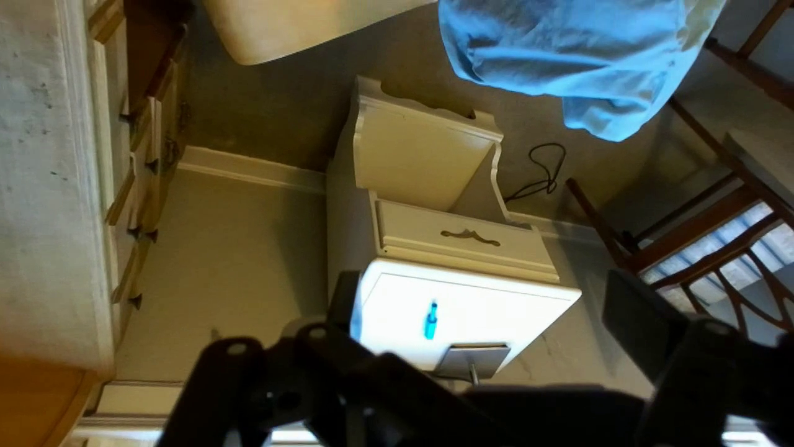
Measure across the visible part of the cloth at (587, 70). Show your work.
Actual size ≈ 22.2 cm
Endpoints: (454, 70), (687, 70)
Size in the image = 687 - 454 = 233 px
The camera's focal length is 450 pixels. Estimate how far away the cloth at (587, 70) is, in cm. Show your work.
Distance from the camera = focal length · actual size / size in the image = 450 · 22.2 / 233 = 42.9 cm
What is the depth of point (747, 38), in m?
1.332
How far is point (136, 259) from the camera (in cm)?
82.6
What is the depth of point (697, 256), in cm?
135.5
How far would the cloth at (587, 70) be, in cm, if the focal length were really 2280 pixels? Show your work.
Distance from the camera = focal length · actual size / size in the image = 2280 · 22.2 / 233 = 217.2 cm
